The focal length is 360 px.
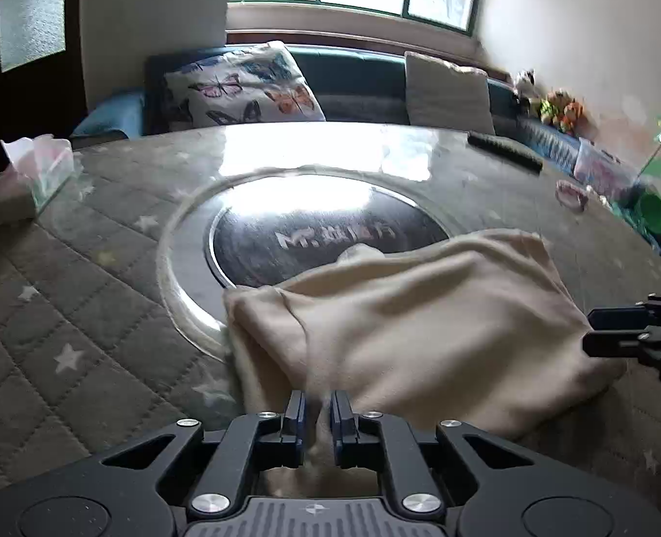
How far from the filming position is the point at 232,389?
18.8 centimetres

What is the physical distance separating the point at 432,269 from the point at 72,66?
2076mm

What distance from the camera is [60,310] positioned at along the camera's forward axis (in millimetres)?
213

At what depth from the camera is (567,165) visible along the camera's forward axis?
1.759 meters

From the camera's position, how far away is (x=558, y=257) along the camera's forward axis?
357mm

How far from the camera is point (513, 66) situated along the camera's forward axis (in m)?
2.177

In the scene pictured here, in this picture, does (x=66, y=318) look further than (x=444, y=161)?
No

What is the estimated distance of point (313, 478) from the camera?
13.0 centimetres

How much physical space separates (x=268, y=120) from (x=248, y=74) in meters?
0.263

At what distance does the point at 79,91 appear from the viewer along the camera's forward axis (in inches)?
55.14

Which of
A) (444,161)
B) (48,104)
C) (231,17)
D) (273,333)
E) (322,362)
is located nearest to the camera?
(322,362)

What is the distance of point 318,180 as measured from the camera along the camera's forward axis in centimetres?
41.2

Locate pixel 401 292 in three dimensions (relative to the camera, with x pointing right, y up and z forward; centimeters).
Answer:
(4.3, -1.4, 21.7)

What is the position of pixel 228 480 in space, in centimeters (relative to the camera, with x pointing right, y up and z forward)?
(-2.1, -4.3, 6.3)

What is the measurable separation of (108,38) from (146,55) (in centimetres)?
24.5

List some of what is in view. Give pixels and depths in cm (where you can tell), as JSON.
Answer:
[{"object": "round insert", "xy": [314, 228], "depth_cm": 33.0}, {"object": "wall", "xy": [622, 67]}, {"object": "cream garment", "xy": [412, 320], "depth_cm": 20.3}]

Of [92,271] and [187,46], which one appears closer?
[92,271]

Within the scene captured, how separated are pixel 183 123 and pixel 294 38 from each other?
1.069 m
